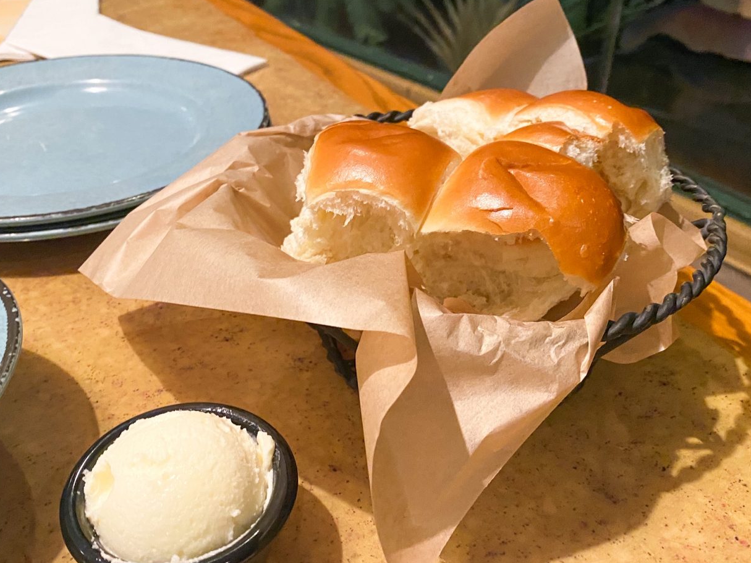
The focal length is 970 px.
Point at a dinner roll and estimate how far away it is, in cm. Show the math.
Location: (518, 232)
Edge pixels: (411, 254), (621, 210)
Size in the image = sqrt((621 - 411)**2 + (254 - 210)**2) = 215 px
Real size ~ 8.4 cm
Depth = focal length * real size / size in the image = 970 * 8.4 / 215 = 37.9 cm
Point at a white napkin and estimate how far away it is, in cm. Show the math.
Location: (101, 35)
Edge pixels: (18, 23), (265, 61)
Size in the image = sqrt((265 - 18)**2 + (61 - 23)**2) = 250 px
Real size ~ 20.1 cm
Depth = focal length * real size / size in the image = 970 * 20.1 / 250 = 78.0 cm
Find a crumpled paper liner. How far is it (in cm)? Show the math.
Location: (407, 330)
Edge pixels: (140, 207), (570, 390)
Size in the image = sqrt((570 - 140)**2 + (390 - 207)**2) = 467 px
Real size ~ 16.7 cm
Depth = focal length * real size / size in the image = 970 * 16.7 / 467 = 34.7 cm
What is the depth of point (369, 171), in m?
0.391
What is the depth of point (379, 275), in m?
0.353
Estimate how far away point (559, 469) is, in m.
0.379
